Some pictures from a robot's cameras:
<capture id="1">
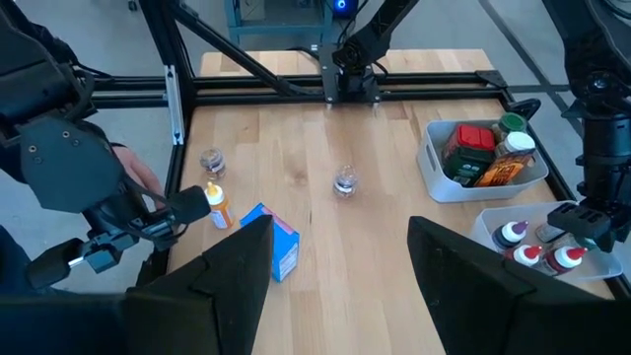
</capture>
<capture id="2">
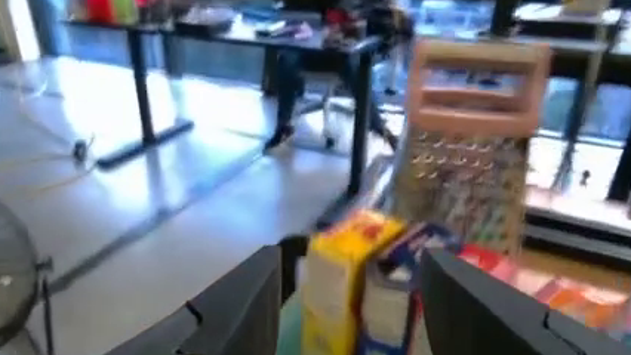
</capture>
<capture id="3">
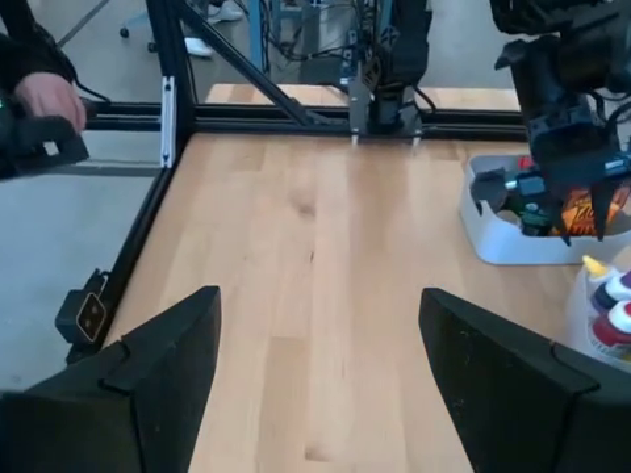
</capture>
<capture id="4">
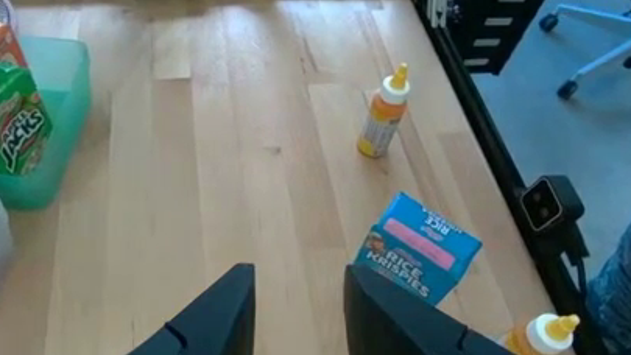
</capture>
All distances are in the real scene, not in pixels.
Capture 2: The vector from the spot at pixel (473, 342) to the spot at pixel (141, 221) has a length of 226.5cm.
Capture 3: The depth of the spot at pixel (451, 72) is 282.0cm.
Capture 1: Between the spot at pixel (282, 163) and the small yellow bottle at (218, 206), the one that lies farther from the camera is the spot at pixel (282, 163).
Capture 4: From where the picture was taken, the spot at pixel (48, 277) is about 43.1cm away.
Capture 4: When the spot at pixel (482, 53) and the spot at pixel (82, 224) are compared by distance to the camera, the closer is the spot at pixel (82, 224).
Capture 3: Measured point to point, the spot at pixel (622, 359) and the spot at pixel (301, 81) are 196.3cm apart.
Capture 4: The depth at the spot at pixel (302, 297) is 46.8cm.
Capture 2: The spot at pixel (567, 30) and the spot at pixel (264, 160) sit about 201.6cm from each other.
